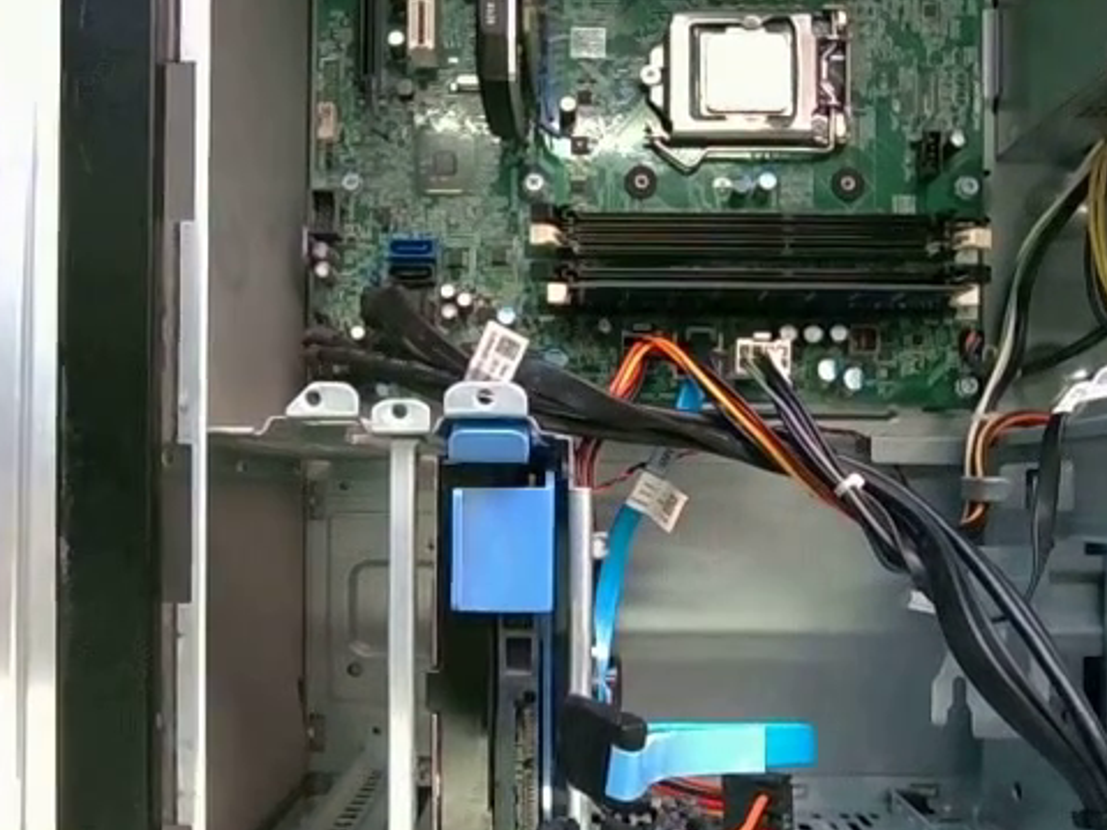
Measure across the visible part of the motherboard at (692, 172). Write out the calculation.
True size ≈ 24.5 cm
Edges: (310, 172), (983, 172)
Size in pixels = 983 − 310 = 673 px
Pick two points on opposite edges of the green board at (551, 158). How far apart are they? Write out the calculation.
True size ≈ 24.2 cm
Edges: (313, 158), (978, 158)
Size in pixels = 978 − 313 = 665 px
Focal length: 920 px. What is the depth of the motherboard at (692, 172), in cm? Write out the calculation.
Distance = focal length × true size / size in pixels = 920 × 24.5 / 673 = 33.5 cm
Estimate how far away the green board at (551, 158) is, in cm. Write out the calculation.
Distance = focal length × true size / size in pixels = 920 × 24.2 / 665 = 33.5 cm
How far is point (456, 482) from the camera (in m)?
0.19
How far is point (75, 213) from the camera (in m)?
0.17
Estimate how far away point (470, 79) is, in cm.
32.9
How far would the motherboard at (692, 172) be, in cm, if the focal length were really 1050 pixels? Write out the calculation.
Distance = focal length × true size / size in pixels = 1050 × 24.5 / 673 = 38.2 cm
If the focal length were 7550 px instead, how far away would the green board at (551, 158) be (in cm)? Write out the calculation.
Distance = focal length × true size / size in pixels = 7550 × 24.2 / 665 = 274.8 cm
